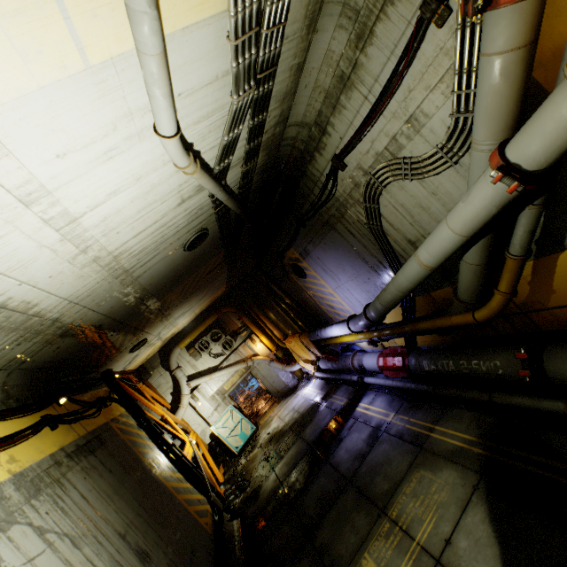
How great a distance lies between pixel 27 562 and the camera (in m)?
3.62

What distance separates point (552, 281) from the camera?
16.0 ft

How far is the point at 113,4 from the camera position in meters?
2.31

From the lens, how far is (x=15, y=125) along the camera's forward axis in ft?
8.05

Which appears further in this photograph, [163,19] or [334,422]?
[334,422]

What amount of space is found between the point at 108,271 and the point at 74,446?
13.1 feet

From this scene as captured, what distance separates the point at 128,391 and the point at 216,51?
1285 cm

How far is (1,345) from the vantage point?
187 inches

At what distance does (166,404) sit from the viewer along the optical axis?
610 inches

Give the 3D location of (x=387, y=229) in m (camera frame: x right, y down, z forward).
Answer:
(2.50, -1.29, 6.80)

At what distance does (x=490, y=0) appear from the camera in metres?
2.73

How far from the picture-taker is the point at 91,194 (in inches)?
145

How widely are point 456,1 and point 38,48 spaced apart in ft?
14.8

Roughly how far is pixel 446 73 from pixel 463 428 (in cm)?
631

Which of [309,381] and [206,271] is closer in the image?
[206,271]

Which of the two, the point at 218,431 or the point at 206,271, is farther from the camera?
the point at 218,431

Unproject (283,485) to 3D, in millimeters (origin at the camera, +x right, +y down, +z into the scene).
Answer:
(-15, 6604, 9289)

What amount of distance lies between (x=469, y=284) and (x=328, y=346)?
310 inches

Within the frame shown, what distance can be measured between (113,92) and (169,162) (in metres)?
1.47

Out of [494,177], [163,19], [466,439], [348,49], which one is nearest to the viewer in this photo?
[163,19]

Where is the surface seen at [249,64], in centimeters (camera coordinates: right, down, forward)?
(-45, -290, 375)

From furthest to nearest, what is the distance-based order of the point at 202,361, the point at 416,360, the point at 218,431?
the point at 202,361
the point at 218,431
the point at 416,360

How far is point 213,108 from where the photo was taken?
412 cm
